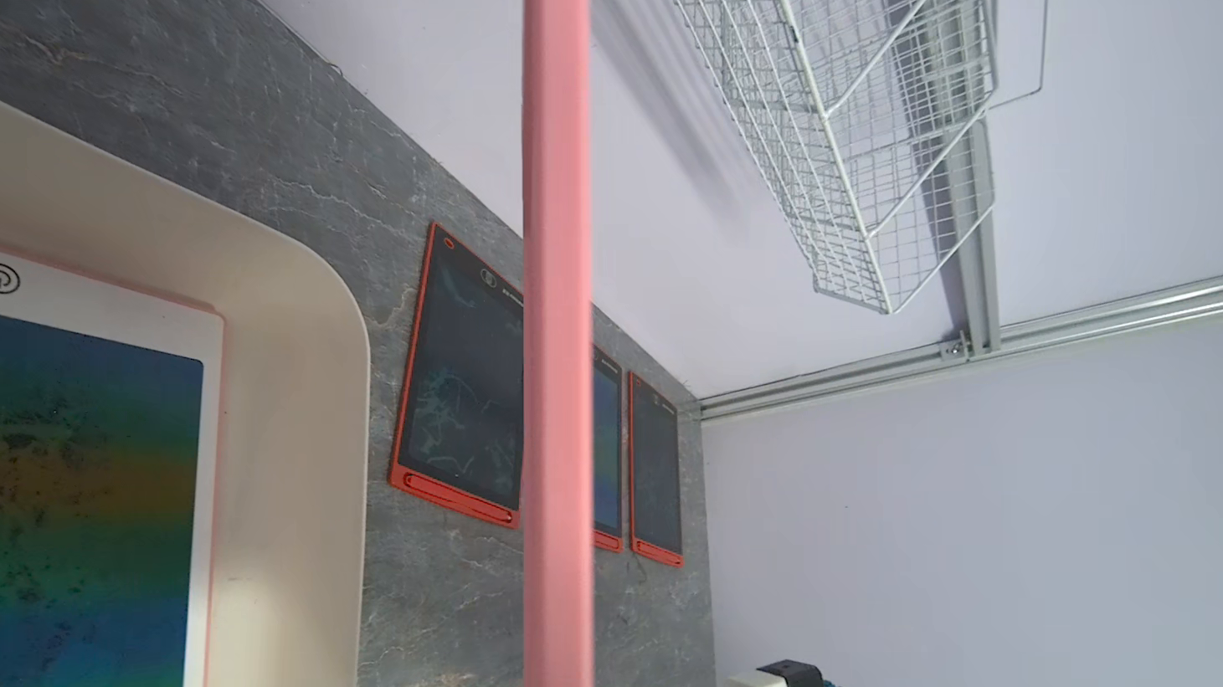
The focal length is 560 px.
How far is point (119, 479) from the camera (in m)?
0.265
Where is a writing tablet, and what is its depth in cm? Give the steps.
Position in the image: (616, 502)
Edges: (607, 355), (609, 550)
Size in pixels = sqrt((609 - 607)^2 + (550 - 355)^2) = 195 px
Actual size ≈ 22.4 cm
Distance = focal length * actual size / size in pixels = 560 * 22.4 / 195 = 64.3 cm
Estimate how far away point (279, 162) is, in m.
0.380
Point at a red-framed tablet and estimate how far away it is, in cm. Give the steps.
Position in the image: (460, 415)
Edges: (452, 508), (488, 265)
Size in pixels = sqrt((488 - 452)^2 + (508 - 265)^2) = 246 px
Actual size ≈ 22.1 cm
Distance = focal length * actual size / size in pixels = 560 * 22.1 / 246 = 50.3 cm
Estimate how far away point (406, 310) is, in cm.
44.9
